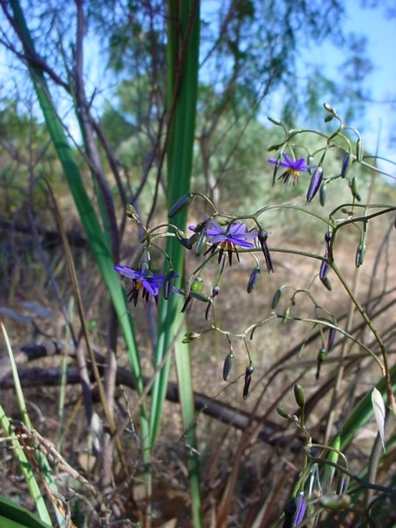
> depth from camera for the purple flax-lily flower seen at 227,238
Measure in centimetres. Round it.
25
